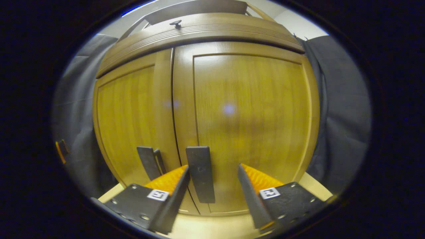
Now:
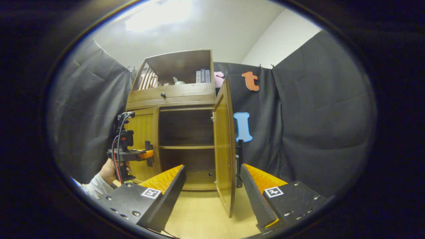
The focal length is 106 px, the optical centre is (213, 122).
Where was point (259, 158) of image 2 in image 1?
hidden
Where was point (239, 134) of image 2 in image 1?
hidden
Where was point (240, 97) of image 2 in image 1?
hidden
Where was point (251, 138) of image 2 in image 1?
hidden
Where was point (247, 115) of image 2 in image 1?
hidden
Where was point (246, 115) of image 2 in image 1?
hidden
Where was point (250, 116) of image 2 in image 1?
hidden
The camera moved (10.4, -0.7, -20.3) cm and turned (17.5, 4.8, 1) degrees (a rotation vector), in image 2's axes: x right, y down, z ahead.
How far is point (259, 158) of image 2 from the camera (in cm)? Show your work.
Match in image 1: hidden, so can't triangulate
Depth by eye: about 77.5 cm
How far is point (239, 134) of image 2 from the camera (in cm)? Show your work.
Match in image 1: hidden, so can't triangulate
Depth by eye: about 78.3 cm
